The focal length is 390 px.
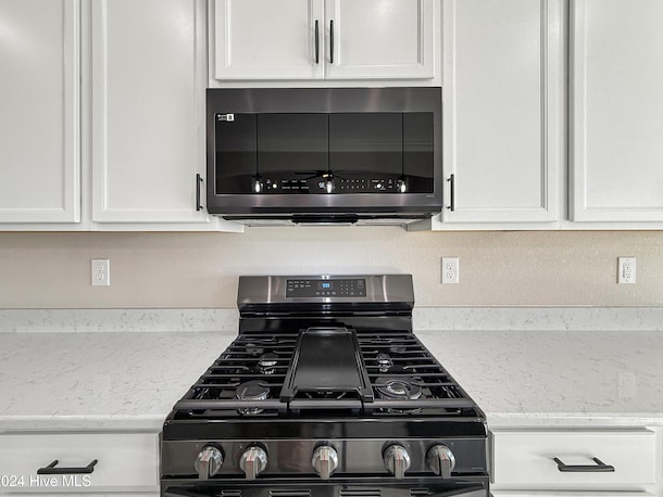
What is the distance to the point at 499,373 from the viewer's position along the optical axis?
116cm

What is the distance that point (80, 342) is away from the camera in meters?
1.49

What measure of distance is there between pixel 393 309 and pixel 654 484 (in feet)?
2.92

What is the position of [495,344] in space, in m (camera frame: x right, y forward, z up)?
(0.60, 1.45, -0.35)

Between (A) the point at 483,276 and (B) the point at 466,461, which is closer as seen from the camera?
(B) the point at 466,461

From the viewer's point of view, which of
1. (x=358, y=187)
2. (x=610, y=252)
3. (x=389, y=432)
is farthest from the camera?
(x=610, y=252)

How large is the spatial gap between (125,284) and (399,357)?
1183 millimetres

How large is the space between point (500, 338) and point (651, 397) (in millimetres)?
542

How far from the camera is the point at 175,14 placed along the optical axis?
1.31m

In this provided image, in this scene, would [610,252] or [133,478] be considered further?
[610,252]

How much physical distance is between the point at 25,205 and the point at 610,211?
6.58 ft

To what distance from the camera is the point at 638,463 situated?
0.94 metres

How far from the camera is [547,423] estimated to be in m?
0.93

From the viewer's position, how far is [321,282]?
5.25ft

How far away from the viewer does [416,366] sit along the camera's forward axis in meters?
1.19

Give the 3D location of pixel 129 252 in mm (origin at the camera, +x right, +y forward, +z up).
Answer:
(-862, 1663, -16)

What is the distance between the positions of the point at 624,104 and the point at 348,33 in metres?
0.97

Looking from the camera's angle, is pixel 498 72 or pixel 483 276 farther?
pixel 483 276

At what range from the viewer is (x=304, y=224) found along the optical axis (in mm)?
1566

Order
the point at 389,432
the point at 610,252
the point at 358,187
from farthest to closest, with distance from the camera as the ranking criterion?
the point at 610,252
the point at 358,187
the point at 389,432

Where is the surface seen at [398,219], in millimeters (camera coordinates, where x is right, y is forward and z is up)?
(261, 1530, 113)

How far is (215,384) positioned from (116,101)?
100 centimetres

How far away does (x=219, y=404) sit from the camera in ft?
3.09
